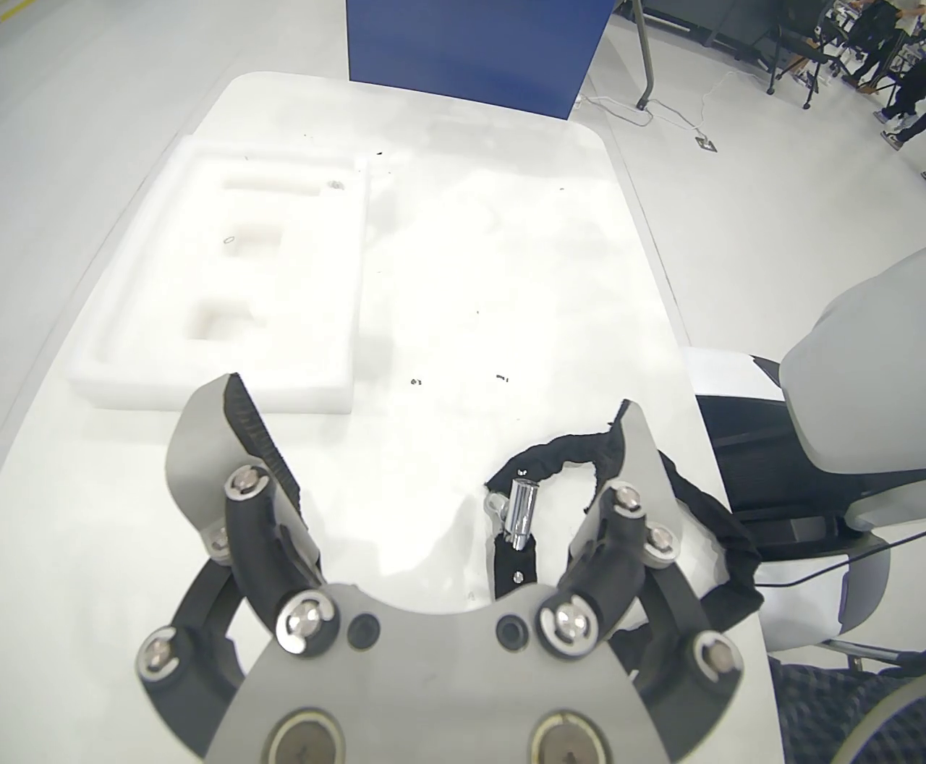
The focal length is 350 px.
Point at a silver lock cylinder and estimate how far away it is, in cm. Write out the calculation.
Location: (521, 506)
Edge pixels: (513, 547), (527, 479)
Span in the image = √((527 - 513)² + (547 - 479)²) = 69 px
Physical span ≈ 4.8 cm
Distance = focal length × physical span / span in the image = 350 × 4.8 / 69 = 24.3 cm
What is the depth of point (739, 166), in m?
1.985
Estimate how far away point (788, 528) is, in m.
0.593
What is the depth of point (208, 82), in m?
1.474
